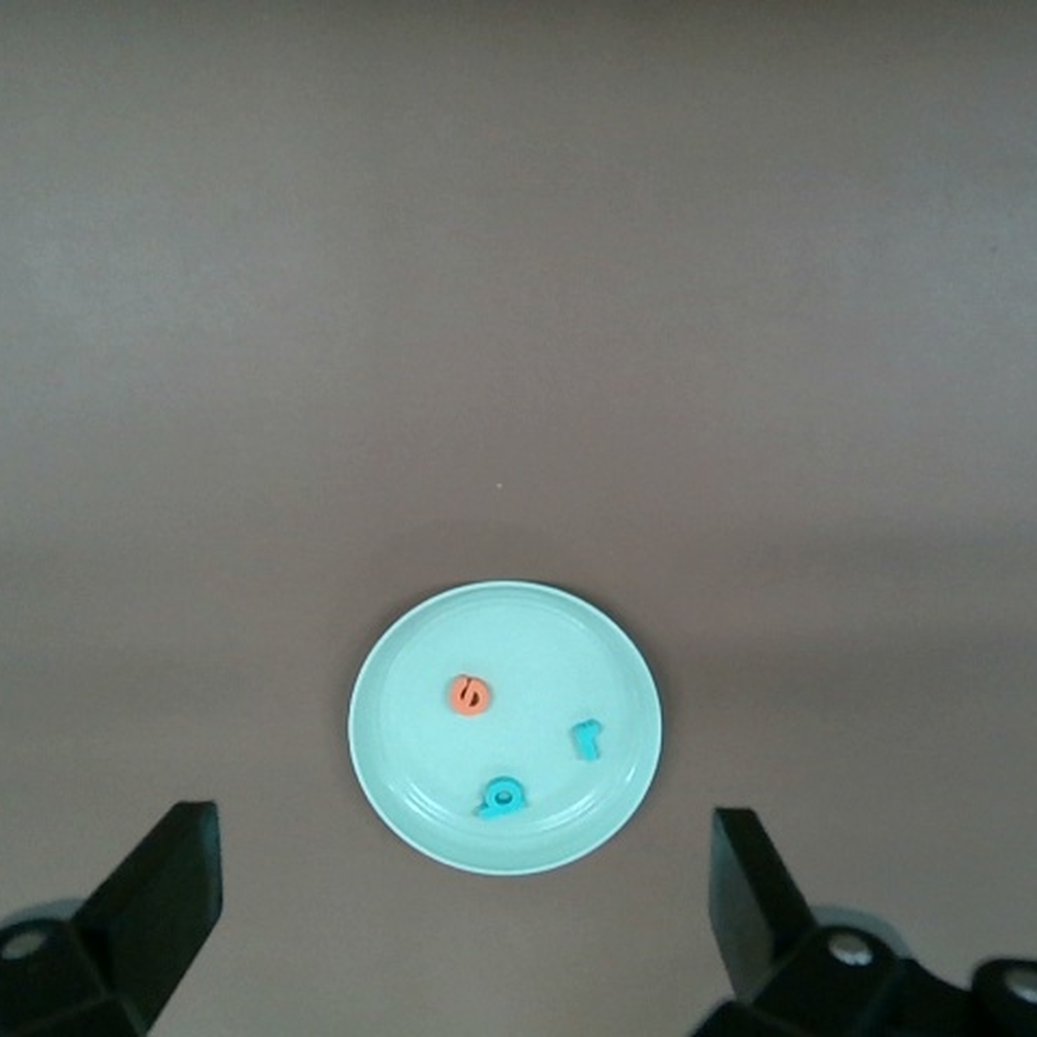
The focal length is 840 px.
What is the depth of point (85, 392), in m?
0.515
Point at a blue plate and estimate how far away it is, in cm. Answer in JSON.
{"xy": [526, 783], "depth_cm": 55.7}
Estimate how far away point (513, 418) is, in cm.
51.7
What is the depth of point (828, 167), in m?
0.490
